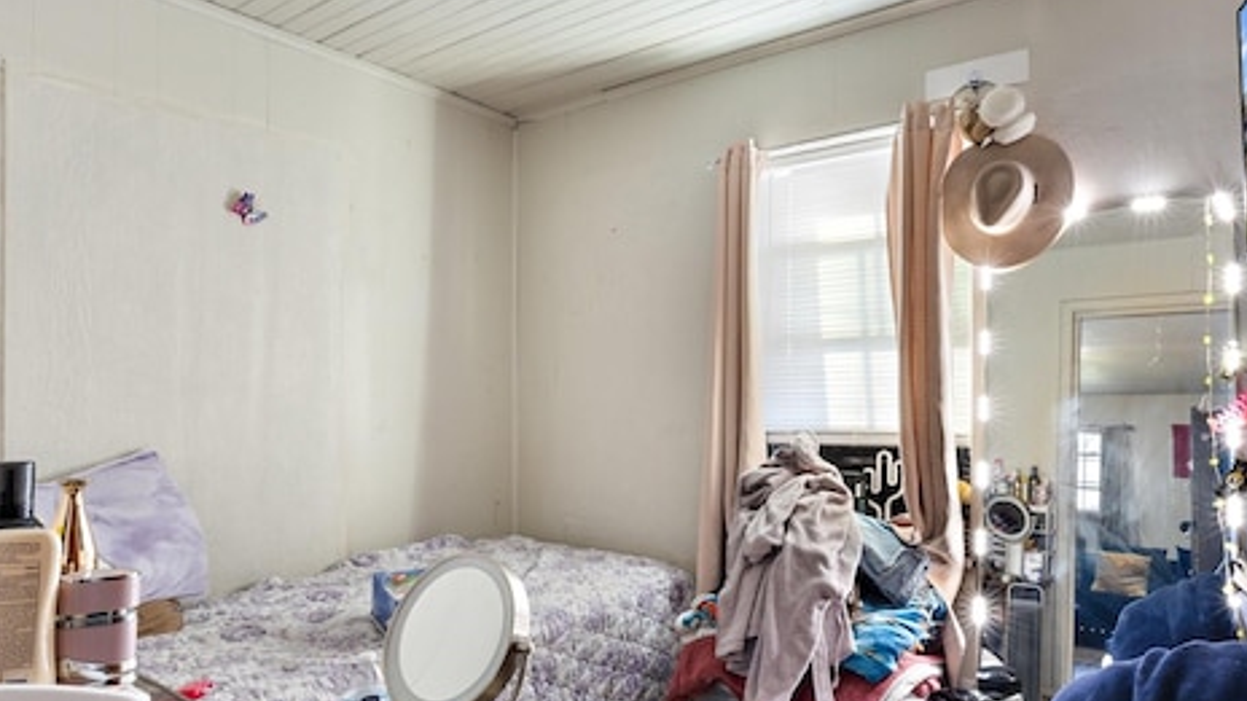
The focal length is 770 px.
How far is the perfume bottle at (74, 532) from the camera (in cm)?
99.6
